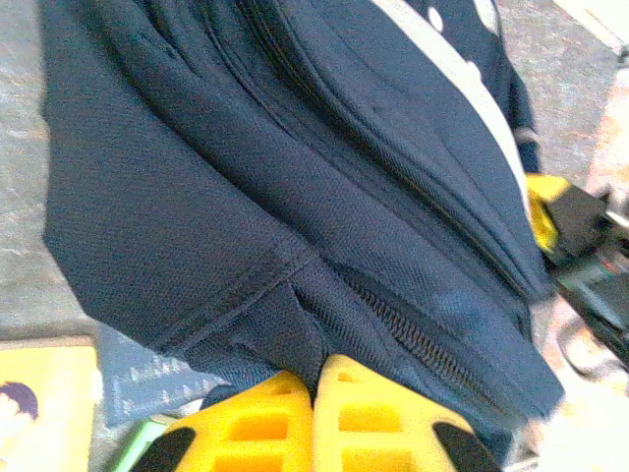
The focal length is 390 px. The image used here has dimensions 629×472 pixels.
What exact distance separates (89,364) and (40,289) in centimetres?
6.4

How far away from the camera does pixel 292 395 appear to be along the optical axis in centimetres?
7.4

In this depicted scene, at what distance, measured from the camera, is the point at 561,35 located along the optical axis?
530mm

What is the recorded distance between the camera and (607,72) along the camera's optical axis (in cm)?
60.6

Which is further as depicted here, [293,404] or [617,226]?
[617,226]

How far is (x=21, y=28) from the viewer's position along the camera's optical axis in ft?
0.803

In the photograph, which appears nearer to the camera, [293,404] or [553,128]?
[293,404]

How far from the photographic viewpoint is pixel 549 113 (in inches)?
21.43

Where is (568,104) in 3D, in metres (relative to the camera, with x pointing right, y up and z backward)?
(0.382, 0.195, -0.565)

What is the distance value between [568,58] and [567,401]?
0.573 metres

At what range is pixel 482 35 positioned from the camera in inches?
15.14

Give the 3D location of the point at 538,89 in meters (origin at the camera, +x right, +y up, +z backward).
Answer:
(0.311, 0.200, -0.522)

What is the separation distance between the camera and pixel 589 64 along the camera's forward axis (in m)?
0.576

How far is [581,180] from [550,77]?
0.188 meters

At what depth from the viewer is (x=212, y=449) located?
0.189 feet

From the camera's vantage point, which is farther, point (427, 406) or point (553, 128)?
point (553, 128)

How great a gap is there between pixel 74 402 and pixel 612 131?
0.868 m

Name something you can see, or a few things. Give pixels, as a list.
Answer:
- zipper (413,329)
